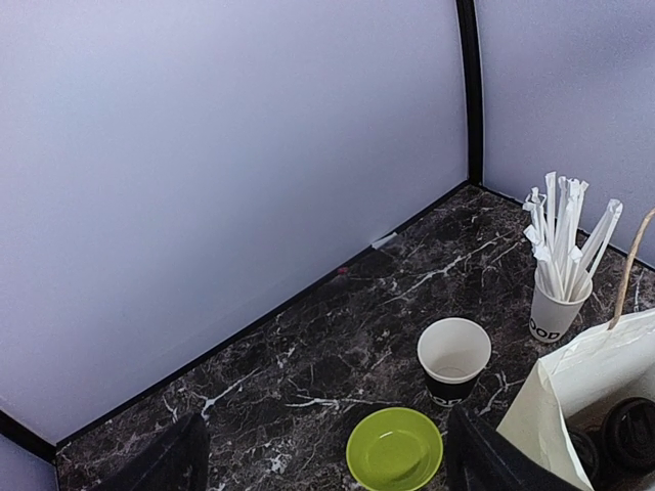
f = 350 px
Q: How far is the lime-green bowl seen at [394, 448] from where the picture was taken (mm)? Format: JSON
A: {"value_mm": 389}
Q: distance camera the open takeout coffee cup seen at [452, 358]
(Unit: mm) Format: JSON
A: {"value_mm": 414}
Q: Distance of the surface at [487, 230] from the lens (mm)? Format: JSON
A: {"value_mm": 673}
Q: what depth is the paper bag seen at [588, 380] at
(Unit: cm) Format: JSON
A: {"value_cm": 23.3}
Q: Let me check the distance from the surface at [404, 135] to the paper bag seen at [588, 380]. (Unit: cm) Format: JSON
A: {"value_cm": 56.1}
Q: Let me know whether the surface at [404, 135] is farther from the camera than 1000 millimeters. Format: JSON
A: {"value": false}
